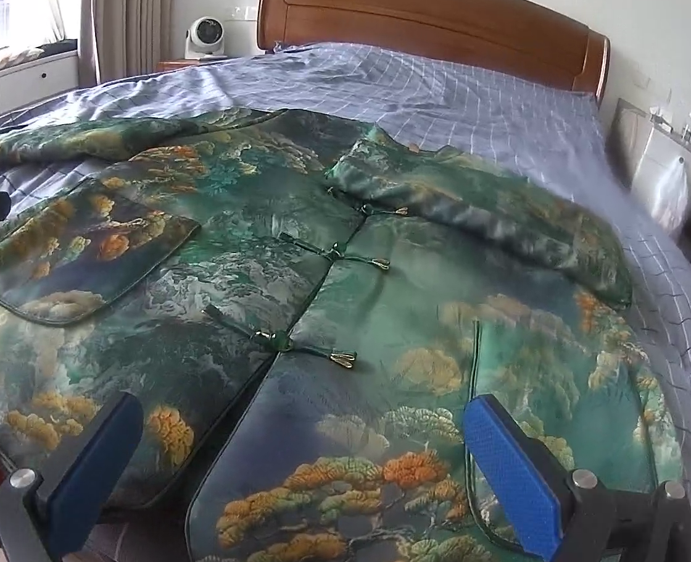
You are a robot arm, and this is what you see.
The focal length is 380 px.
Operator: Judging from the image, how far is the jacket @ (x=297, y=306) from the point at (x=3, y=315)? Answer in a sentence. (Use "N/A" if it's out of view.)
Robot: Between the jacket @ (x=297, y=306) and the point at (x=3, y=315), the distance is 0.201 m.
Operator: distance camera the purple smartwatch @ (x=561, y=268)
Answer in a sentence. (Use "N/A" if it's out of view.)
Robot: N/A
